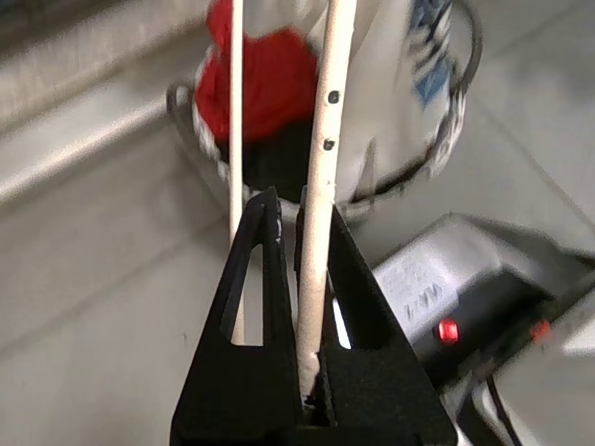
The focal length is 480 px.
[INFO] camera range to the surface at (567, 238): 101.7 centimetres
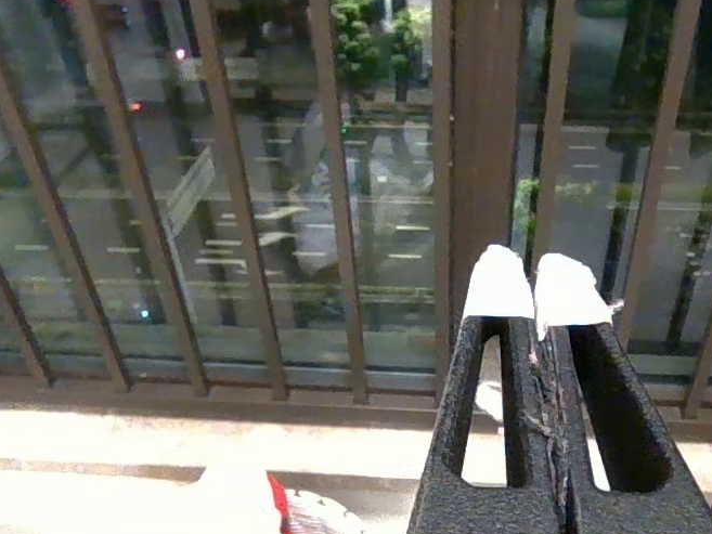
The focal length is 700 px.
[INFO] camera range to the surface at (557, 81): 76.8 centimetres
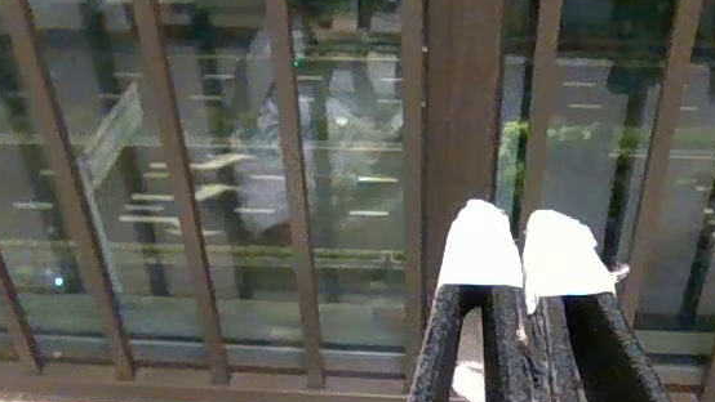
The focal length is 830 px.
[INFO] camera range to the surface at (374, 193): 96.5 centimetres
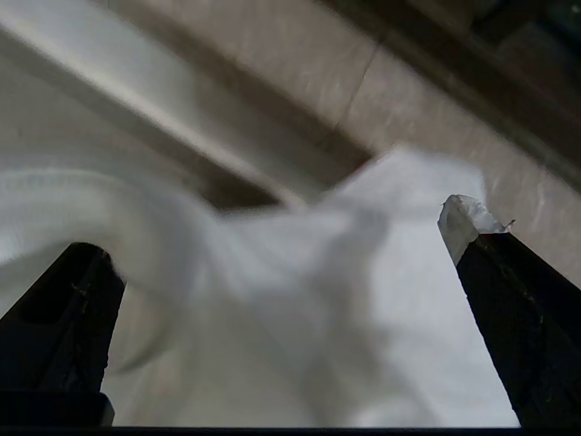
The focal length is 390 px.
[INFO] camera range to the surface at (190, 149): 48.5 centimetres
